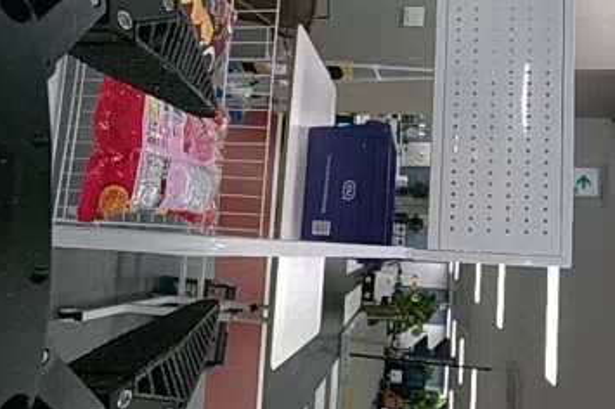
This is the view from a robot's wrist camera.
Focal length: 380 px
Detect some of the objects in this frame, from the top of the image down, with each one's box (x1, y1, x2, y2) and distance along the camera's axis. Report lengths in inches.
- white perforated metal panel: [431, 0, 573, 265]; 20.7 in
- red snack bag: [78, 76, 225, 224]; 14.4 in
- dark blue box: [301, 123, 397, 244]; 56.5 in
- green exit sign: [573, 168, 601, 198]; 117.5 in
- green potted plant: [364, 289, 445, 336]; 356.5 in

